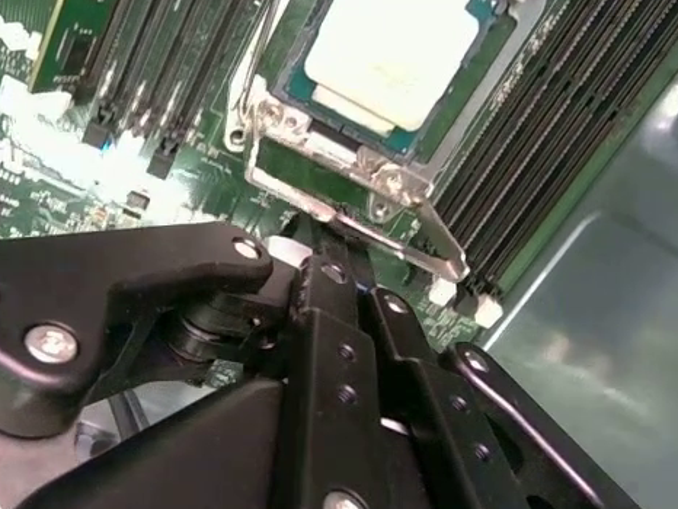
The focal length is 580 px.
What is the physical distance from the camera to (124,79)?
172 mm

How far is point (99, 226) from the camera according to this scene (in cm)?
19.4

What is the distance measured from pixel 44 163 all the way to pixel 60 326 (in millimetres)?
137

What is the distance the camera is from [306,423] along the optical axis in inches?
2.86

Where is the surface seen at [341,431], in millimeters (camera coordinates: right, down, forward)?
(0, 23, 75)

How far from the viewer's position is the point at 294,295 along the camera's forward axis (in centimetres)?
12.0

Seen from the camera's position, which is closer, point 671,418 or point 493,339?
point 671,418

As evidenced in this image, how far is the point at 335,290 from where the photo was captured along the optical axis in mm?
121

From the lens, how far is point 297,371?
8.6cm

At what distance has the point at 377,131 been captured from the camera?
189mm

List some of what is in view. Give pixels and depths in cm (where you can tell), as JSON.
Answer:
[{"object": "cpu cover", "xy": [326, 141], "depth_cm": 18.8}, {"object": "thin wire locking lever", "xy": [357, 224]}]

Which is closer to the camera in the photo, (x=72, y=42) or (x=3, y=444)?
(x=3, y=444)

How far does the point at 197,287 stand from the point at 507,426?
0.205 feet

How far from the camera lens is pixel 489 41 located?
0.188 m

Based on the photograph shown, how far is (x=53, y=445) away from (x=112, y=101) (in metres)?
0.131

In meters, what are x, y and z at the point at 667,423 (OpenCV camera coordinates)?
(0.084, 0.044, 0.154)

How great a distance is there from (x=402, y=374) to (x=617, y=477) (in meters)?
0.092

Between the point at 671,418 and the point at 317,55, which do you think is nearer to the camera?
the point at 671,418
